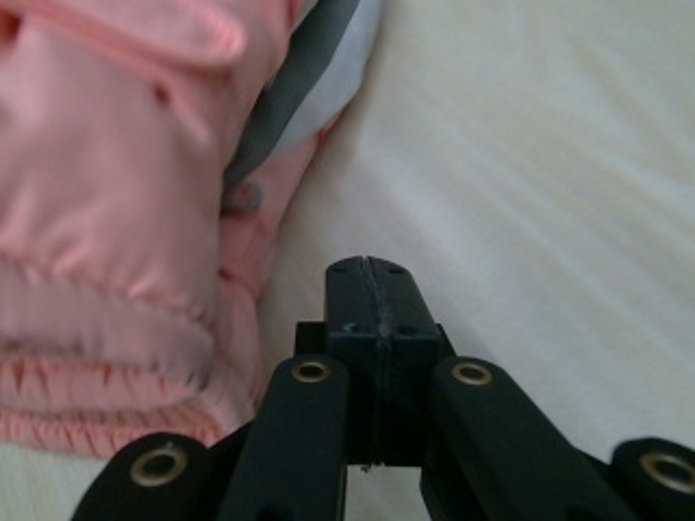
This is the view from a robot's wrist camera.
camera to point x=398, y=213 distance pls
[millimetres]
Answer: The camera is 150 millimetres from point x=398, y=213.
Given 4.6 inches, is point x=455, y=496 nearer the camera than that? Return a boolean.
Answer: True
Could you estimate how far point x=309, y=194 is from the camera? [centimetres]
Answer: Maybe 15.5 centimetres.
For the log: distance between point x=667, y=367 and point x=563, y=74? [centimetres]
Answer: ~10.2 centimetres
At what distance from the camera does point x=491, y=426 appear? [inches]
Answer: I'd say 2.4 inches.
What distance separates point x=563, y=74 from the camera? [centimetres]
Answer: 16.9 centimetres or so.
